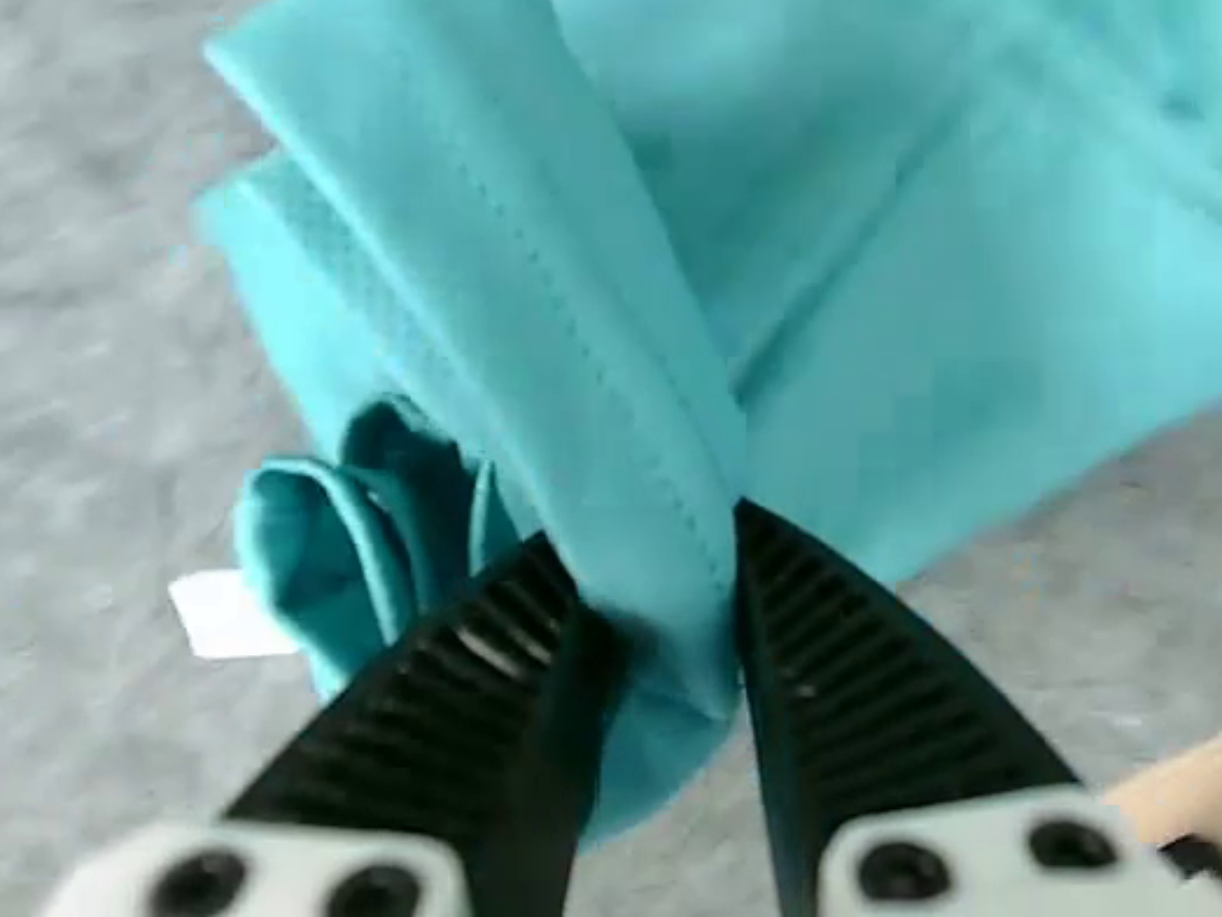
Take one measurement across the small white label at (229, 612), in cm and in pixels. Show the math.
Real span: about 2.1 cm
Opposite edges: (212, 569), (247, 656)
Apparent span = sqrt((247 - 212)^2 + (656 - 569)^2) = 94 px
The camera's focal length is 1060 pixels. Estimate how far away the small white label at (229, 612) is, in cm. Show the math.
Depth = focal length * real span / apparent span = 1060 * 2.1 / 94 = 23.7 cm
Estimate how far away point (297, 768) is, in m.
0.084
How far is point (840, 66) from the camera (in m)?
0.203
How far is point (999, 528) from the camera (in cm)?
22.6
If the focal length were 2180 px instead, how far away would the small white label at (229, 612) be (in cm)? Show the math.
Depth = focal length * real span / apparent span = 2180 * 2.1 / 94 = 48.7 cm
